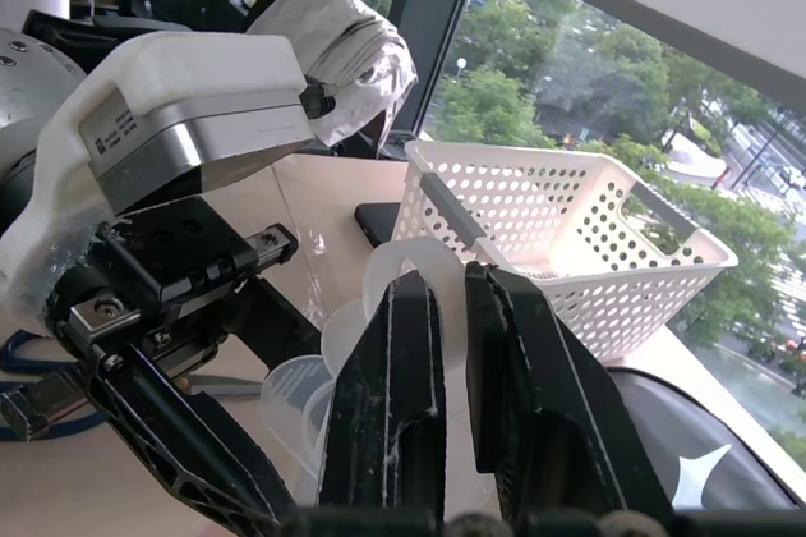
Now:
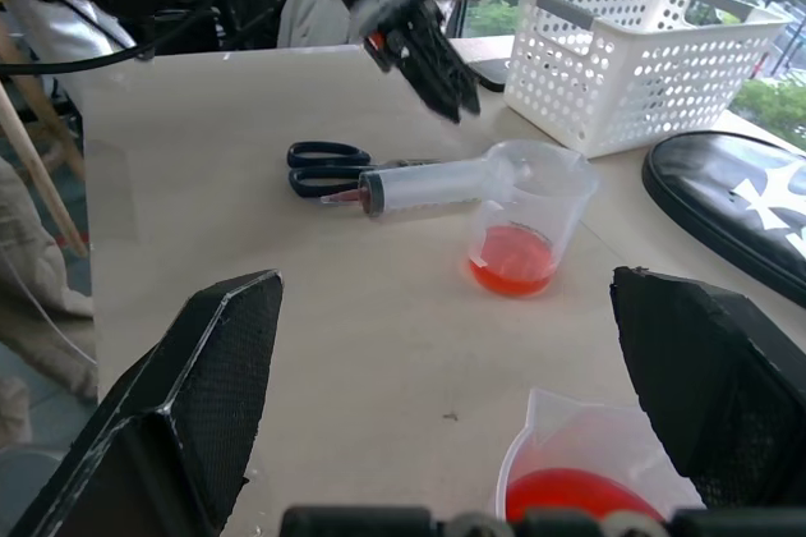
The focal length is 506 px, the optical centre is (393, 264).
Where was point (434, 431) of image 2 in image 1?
out of view
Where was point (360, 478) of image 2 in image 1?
out of view
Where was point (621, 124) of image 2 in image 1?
hidden
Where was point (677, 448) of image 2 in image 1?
on the gripper
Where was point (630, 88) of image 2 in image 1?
hidden
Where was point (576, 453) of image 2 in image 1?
out of view
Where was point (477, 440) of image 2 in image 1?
out of view
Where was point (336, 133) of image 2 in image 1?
hidden
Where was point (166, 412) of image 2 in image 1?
on the gripper
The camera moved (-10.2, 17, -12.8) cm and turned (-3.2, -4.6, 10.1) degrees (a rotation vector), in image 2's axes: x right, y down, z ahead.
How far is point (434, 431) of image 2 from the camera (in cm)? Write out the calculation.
Same point in image 1: out of view, so can't triangulate
Estimated depth ≈ 27.2 cm
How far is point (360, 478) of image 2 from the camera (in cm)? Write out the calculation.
Same point in image 1: out of view, so can't triangulate
Estimated depth ≈ 24.8 cm
